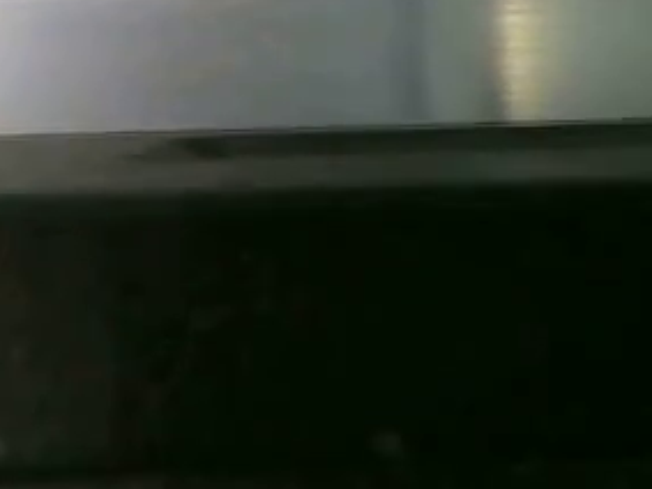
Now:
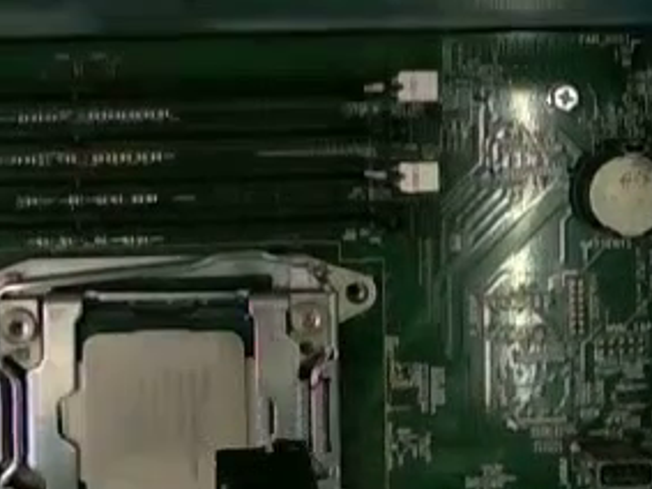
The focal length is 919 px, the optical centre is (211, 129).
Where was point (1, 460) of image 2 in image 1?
out of view
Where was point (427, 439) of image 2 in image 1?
out of view
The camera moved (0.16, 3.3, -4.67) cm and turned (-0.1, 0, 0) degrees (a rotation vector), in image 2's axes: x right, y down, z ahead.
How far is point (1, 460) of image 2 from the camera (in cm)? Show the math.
Match in image 1: out of view, so can't triangulate
Estimated depth ≈ 21.9 cm
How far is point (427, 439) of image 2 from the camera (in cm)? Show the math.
Match in image 1: out of view, so can't triangulate
Estimated depth ≈ 22.5 cm
